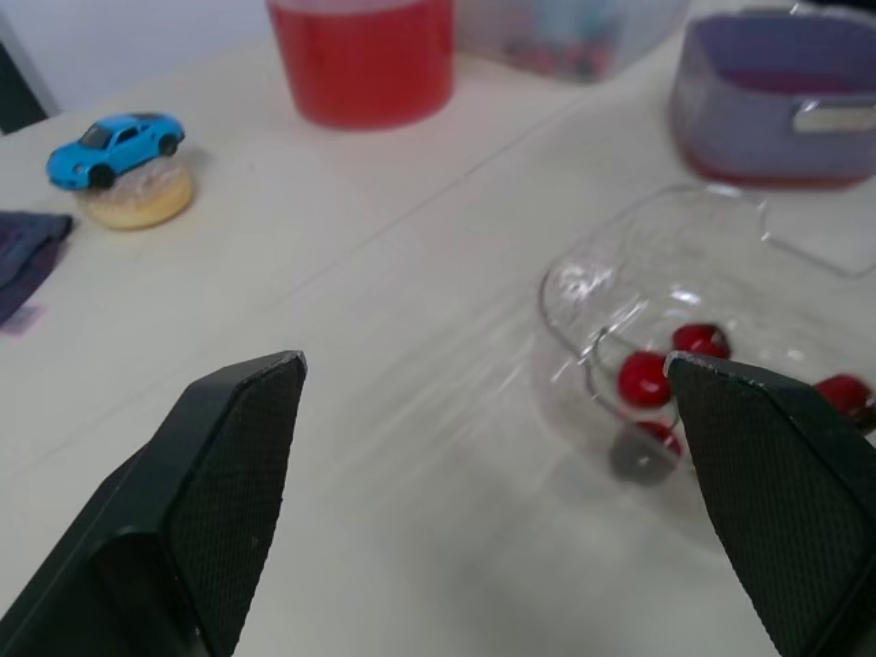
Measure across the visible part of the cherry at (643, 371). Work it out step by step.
True size ≈ 2.8 cm
Opposite edges: (643, 352), (643, 407)
Size in pixels = 407 - 352 = 55 px
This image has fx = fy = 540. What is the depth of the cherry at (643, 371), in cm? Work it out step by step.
Depth = focal length * true size / size in pixels = 540 * 2.8 / 55 = 27.5 cm
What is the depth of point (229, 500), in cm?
6.8
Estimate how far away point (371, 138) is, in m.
0.48
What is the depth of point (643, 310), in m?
0.32
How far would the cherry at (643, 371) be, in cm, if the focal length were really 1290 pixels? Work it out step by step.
Depth = focal length * true size / size in pixels = 1290 * 2.8 / 55 = 65.7 cm
